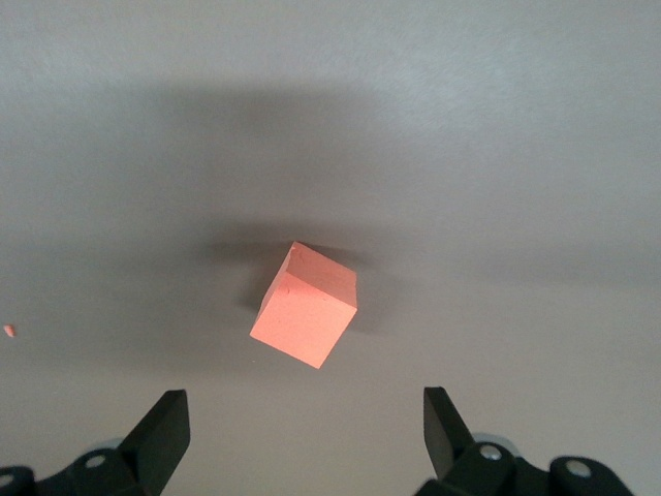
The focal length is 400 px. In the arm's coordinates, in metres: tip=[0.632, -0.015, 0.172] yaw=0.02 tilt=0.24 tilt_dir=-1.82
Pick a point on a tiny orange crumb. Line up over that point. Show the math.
Tiny orange crumb: at (9, 331)
Spot straight below the gripper: (332, 246)
Gap right in the image ≈ -0.308 m
Gap up in the image ≈ -0.087 m
Image right, in the arm's axes = (cos(yaw), sin(yaw)) = (cos(0.02), sin(0.02)) = (1.000, 0.020)
Image up, in the arm's axes = (-sin(yaw), cos(yaw)) = (-0.020, 1.000)
Move = gap right * image right + gap up * image up = -0.308 * (1.000, 0.020) + (-0.087) * (-0.020, 1.000) = (-0.306, -0.093) m
New position = tip + move = (0.632, -0.015) + (-0.306, -0.093) = (0.326, -0.108) m
Distance to move = sqrt((-0.306)^2 + (-0.093)^2) = 0.320 m
Already lined up (within 0.02 m)? 0.320 >= 0.02, so no
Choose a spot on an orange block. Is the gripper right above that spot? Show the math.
Orange block: at (305, 307)
Spot straight below the gripper: (332, 246)
Gap right in the image ≈ -0.016 m
Gap up in the image ≈ -0.025 m
Image right, in the arm's axes = (cos(yaw), sin(yaw)) = (cos(0.02), sin(0.02)) = (1.000, 0.020)
Image up, in the arm's axes = (-sin(yaw), cos(yaw)) = (-0.020, 1.000)
Move = gap right * image right + gap up * image up = -0.016 * (1.000, 0.020) + (-0.025) * (-0.020, 1.000) = (-0.015, -0.025) m
New position = tip + move = (0.632, -0.015) + (-0.015, -0.025) = (0.617, -0.040) m
Distance to move = sqrt((-0.015)^2 + (-0.025)^2) = 0.029 m
Lined up (within 0.02 m)? 0.029 >= 0.02, so no
